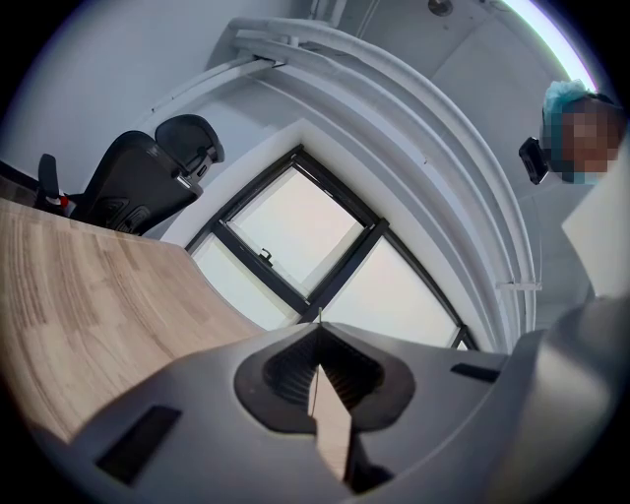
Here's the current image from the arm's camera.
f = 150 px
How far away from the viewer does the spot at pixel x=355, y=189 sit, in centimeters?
105.8 cm
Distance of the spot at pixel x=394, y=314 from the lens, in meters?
1.117 m
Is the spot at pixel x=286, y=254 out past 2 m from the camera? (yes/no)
No
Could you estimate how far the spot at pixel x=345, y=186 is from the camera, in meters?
1.083 m
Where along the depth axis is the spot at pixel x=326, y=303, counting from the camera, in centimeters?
93.1 cm
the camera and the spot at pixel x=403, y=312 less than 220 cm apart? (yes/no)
Yes
